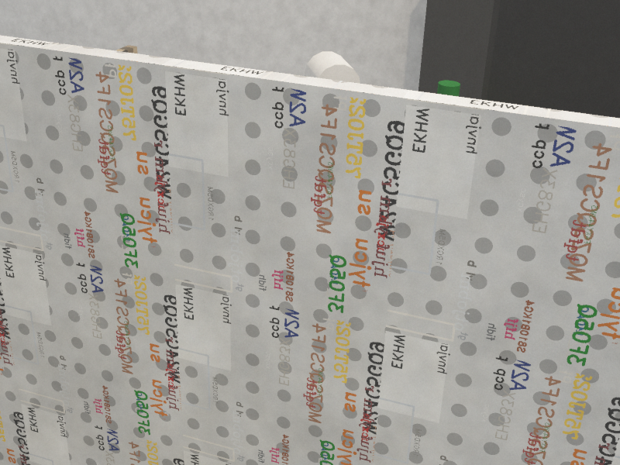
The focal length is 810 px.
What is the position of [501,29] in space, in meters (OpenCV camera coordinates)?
(0.265, -0.281, 1.118)

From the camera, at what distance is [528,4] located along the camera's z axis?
1091 millimetres

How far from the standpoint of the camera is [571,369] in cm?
60.3

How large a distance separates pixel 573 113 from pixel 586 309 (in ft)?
0.467

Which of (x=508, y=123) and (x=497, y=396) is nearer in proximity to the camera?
(x=508, y=123)

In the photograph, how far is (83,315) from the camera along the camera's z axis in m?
0.752

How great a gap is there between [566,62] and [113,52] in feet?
2.280

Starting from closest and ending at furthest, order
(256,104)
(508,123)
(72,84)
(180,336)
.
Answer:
(508,123)
(256,104)
(72,84)
(180,336)

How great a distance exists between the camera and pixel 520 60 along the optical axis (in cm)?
112.6

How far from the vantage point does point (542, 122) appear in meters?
0.533

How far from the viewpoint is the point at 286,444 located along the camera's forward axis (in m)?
0.734

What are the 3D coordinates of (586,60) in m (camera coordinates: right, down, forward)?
(0.375, -0.233, 1.096)

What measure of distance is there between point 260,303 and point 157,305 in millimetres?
101

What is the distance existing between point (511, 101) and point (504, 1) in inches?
5.49

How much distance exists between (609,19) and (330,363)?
0.667 m

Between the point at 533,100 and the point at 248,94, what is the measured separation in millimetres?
660

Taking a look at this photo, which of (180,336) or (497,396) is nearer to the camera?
(497,396)

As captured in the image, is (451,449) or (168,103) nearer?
(168,103)

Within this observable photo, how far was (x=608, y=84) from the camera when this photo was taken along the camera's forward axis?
3.604 ft

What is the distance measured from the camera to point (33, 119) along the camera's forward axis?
2.213 ft

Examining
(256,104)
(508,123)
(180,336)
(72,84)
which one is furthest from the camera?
(180,336)

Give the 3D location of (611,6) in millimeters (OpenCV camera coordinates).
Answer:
(395, -296, 1057)

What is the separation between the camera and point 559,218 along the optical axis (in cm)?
55.7
